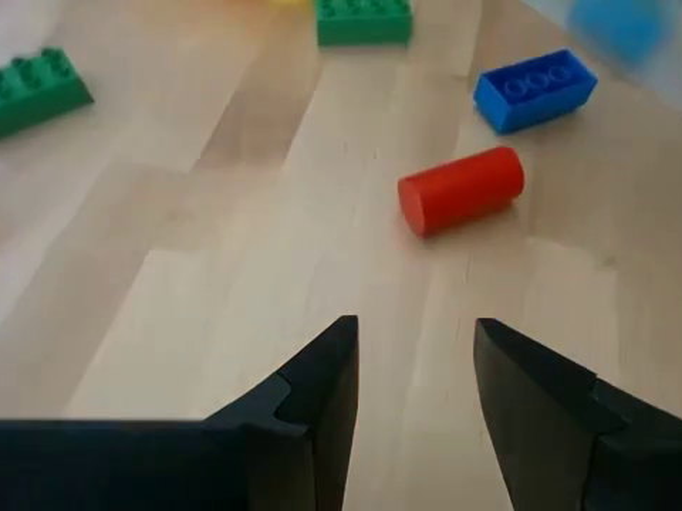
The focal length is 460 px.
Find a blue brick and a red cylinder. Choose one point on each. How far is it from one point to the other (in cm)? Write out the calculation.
Blue brick: at (534, 90), depth ≈ 26.9 cm
Red cylinder: at (463, 190), depth ≈ 22.5 cm
Offset across the image ≈ 8.4 cm
Depth offset = 26.9 − 22.5 = 4.4 cm
Distance = √(offset across the image² + depth offset²) = √(8.4² + 4.4²) = 9.5 cm
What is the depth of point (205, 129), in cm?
27.2
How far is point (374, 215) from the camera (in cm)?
24.7
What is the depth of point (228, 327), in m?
0.214
